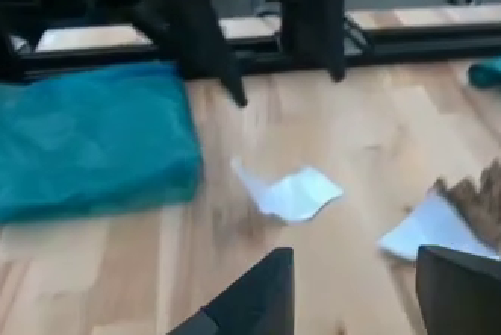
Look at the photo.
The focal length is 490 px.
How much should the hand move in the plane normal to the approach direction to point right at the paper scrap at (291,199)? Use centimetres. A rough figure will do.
3 cm left, 12 cm down.
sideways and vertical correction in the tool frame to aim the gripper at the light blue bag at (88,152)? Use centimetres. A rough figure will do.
22 cm left, 8 cm down.
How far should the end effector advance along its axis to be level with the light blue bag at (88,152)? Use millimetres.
About 348 mm.
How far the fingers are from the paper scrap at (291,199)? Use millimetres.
About 340 mm.
